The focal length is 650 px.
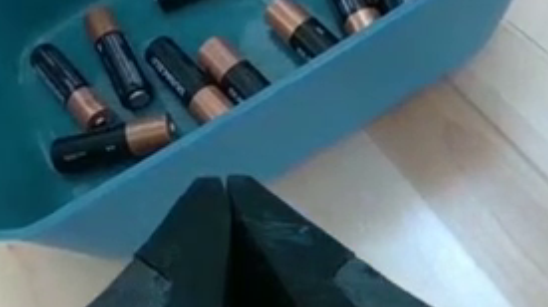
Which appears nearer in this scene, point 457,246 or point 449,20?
point 449,20

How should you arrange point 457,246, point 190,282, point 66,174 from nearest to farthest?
point 190,282 → point 457,246 → point 66,174

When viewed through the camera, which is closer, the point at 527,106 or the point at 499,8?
the point at 499,8

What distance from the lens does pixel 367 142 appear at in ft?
0.783

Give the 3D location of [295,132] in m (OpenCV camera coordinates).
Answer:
(0.006, -0.006, 0.197)

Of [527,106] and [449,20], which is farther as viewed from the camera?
[527,106]

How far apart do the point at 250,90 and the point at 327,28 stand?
0.139 ft

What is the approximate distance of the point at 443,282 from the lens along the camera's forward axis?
0.711 feet

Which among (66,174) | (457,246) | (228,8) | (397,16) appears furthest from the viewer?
(228,8)

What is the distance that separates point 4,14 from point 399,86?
16.6 cm

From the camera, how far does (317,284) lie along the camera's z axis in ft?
0.235

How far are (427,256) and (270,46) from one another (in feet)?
0.314

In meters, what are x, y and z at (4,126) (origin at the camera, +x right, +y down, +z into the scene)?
(-0.105, -0.010, 0.240)

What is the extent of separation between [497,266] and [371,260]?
0.037 meters

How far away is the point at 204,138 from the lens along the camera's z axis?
0.163 metres

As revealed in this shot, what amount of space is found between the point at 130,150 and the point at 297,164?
62 millimetres

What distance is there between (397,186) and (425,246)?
2.2 cm

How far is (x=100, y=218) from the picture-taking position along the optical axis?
0.169 meters

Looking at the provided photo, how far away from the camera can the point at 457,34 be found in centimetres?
20.4

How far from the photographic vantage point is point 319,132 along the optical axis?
0.691 ft

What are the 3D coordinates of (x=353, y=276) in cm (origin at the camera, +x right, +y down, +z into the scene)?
(0.8, 1.3, 7.5)

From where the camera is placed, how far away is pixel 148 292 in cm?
6.7

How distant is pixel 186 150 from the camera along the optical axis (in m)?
0.163
